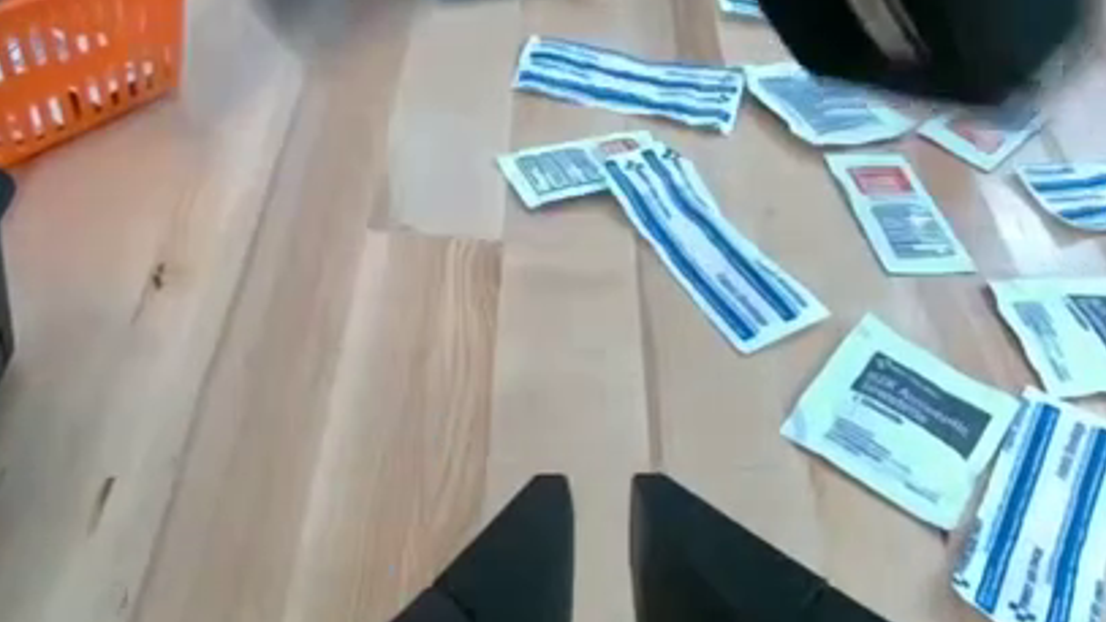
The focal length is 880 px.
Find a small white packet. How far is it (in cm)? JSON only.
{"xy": [903, 422], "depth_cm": 25.4}
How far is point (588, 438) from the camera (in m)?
0.242
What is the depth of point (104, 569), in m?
0.206
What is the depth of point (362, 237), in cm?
28.4
